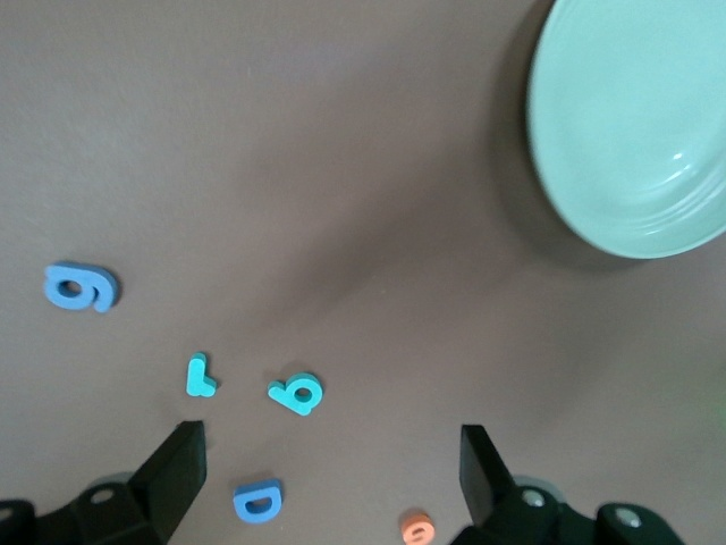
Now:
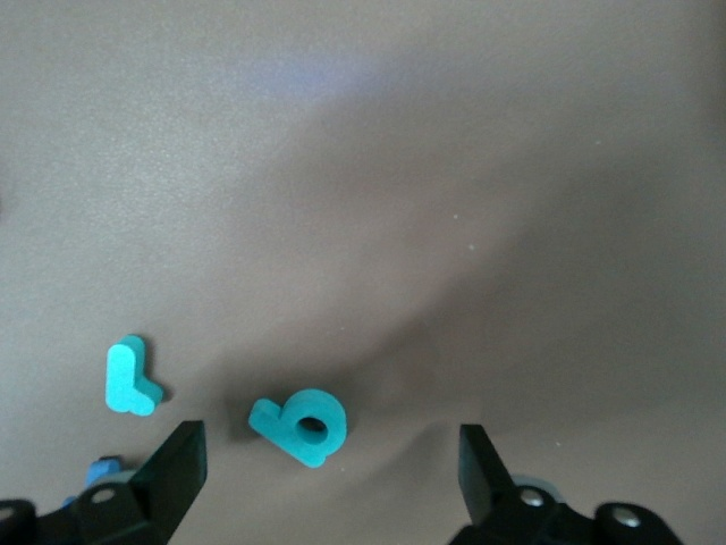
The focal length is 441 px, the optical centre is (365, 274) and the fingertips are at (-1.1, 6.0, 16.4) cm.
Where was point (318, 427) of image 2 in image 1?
[307, 393]
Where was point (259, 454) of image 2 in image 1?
[274, 410]
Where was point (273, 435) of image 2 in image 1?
[282, 399]
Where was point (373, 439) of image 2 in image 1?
[337, 397]
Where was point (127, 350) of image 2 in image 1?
[200, 361]
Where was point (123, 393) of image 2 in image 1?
[197, 385]
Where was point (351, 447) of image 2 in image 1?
[325, 403]
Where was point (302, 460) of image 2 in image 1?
[298, 412]
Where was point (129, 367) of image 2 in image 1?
[201, 370]
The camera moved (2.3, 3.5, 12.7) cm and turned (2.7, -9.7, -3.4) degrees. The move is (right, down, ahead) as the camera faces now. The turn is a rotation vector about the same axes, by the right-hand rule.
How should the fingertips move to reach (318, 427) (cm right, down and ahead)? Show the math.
Match in image 1: (307, 393)
Lens distortion: small
With the camera's turn undone = (307, 393) rotated by (-2.7, 9.7, 3.4) degrees = (374, 413)
Parallax in x = 374 - 318 = 56 px
Pixels from centre = 374 - 365 = 9 px
Depth = (focal length * move right - pixels from centre * move ahead) / parallax = (441 * 2.3 - 9 * 12.7) / 56 = (1014.3 - 114.3) / 56 = 900 / 56 = 16.1 cm
Right of the camera = (x - centre x) * depth / focal length = (318 - 365) * 16.1 / 441 = -1.7 cm
Down from the camera = (y - centre y) * depth / focal length = (427 - 274) * 16.1 / 441 = 5.6 cm
Offset = (right, down, depth) - fingertips = (-1.7, 5.6, 16.1) - (-1.1, 6.0, 16.4) = (-0.6, -0.4, -0.3) cm
Would closing now pinch that exact spot? yes
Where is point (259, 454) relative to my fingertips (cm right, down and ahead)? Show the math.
Match in image 1: (274, 410)
Lens distortion: small
With the camera's turn undone = (274, 410) rotated by (-2.7, 9.7, 3.4) degrees = (341, 426)
Parallax in x = 341 - 259 = 82 px
Pixels from centre = 341 - 365 = -24 px
Depth = (focal length * move right - pixels from centre * move ahead) / parallax = (441 * 2.3 - (-24) * 12.7) / 82 = (1014.3 - (-304.8)) / 82 = 1319.1 / 82 = 16.1 cm
Right of the camera = (x - centre x) * depth / focal length = (259 - 365) * 16.1 / 441 = -3.9 cm
Down from the camera = (y - centre y) * depth / focal length = (454 - 274) * 16.1 / 441 = 6.6 cm
Offset = (right, down, depth) - fingertips = (-3.9, 6.6, 16.1) - (-1.1, 6.0, 16.4) = (-2.8, 0.6, -0.3) cm
Would closing now pinch that exact spot? maybe
